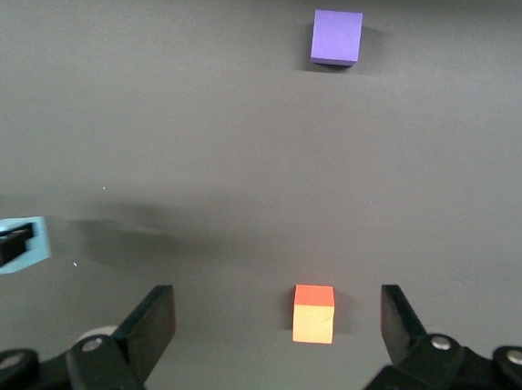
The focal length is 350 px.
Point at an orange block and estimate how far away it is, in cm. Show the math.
Position in the image: (312, 314)
Edge pixels: (312, 343), (315, 285)
Size in pixels = √((315 − 312)² + (343 − 285)²) = 58 px
Real size ≈ 8.7 cm
Distance from the camera = focal length × real size / size in pixels = 350 × 8.7 / 58 = 52.5 cm
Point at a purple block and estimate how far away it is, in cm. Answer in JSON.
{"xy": [337, 36], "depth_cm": 46.1}
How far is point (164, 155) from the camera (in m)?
0.559
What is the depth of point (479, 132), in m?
0.525
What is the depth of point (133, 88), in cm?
54.2
